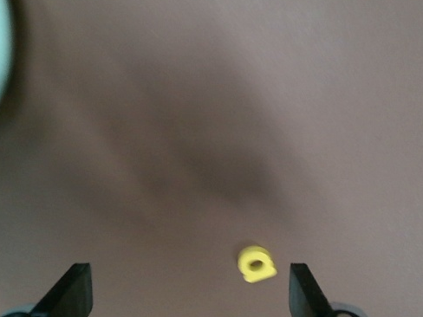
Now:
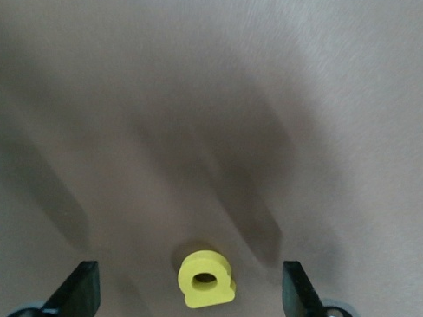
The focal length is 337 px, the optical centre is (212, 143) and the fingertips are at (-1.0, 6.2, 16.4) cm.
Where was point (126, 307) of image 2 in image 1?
[205, 285]
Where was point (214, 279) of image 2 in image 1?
[262, 263]
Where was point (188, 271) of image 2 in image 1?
[244, 260]
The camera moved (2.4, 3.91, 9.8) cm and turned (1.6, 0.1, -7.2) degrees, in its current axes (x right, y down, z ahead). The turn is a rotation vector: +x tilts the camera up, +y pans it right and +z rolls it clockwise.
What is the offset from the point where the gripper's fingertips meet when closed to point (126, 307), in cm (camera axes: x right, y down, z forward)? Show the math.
In image 1: (205, 285)
Lens distortion: small
With the camera's turn undone = (205, 285) rotated by (-1.6, -0.1, 7.2) degrees = (186, 294)
Disparity in x = 186 - 126 = 60 px
Pixels from centre = 186 - 212 = -26 px
Depth = (focal length * move right - pixels from centre * move ahead) / disparity = (337 * 2.4 - (-26) * 9.8) / 60 = (808.8 - (-254.8)) / 60 = 1063.6 / 60 = 17.7 cm
Right of the camera = (x - centre x) * depth / focal length = (126 - 212) * 17.7 / 337 = -4.5 cm
Down from the camera = (y - centre y) * depth / focal length = (307 - 143) * 17.7 / 337 = 8.6 cm
Offset = (right, down, depth) - fingertips = (-4.5, 8.6, 17.7) - (-1.0, 6.2, 16.4) = (-3.5, 2.4, 1.3) cm
Would closing now pinch that exact spot? no
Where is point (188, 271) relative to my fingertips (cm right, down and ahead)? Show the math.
In image 1: (244, 260)
Lens distortion: small
With the camera's turn undone = (244, 260) rotated by (-1.6, -0.1, 7.2) degrees = (228, 274)
Disparity in x = 228 - 188 = 40 px
Pixels from centre = 228 - 212 = 16 px
Depth = (focal length * move right - pixels from centre * move ahead) / disparity = (337 * 2.4 - 16 * 9.8) / 40 = (808.8 - 156.8) / 40 = 652 / 40 = 16.3 cm
Right of the camera = (x - centre x) * depth / focal length = (188 - 212) * 16.3 / 337 = -1.2 cm
Down from the camera = (y - centre y) * depth / focal length = (271 - 143) * 16.3 / 337 = 6.2 cm
Offset = (right, down, depth) - fingertips = (-1.2, 6.2, 16.3) - (-1.0, 6.2, 16.4) = (-0.2, 0.0, -0.1) cm
Would closing now pinch that exact spot? yes
